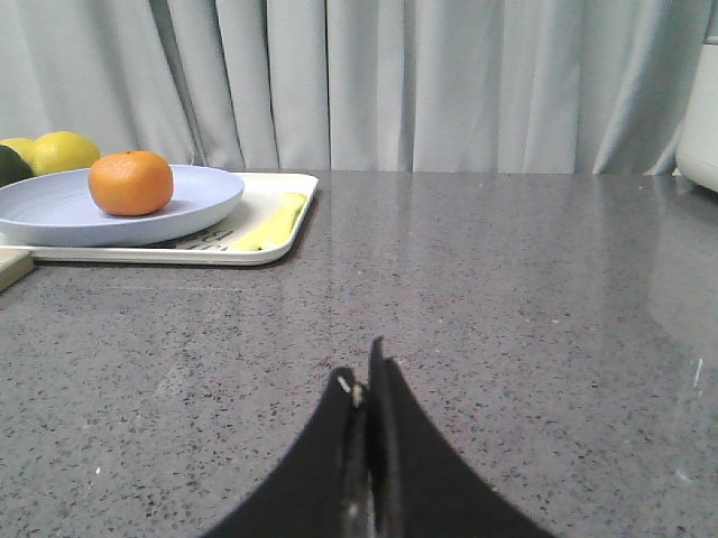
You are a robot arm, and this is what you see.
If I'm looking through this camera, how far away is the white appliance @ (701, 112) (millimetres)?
Close to 610 mm.
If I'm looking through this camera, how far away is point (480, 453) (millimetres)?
Close to 245 mm.
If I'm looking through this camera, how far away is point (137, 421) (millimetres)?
Close to 263 mm.
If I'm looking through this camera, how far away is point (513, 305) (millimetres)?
Close to 381 mm.
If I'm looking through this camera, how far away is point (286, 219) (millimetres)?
Close to 514 mm.
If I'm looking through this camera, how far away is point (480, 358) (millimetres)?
Close to 318 mm.
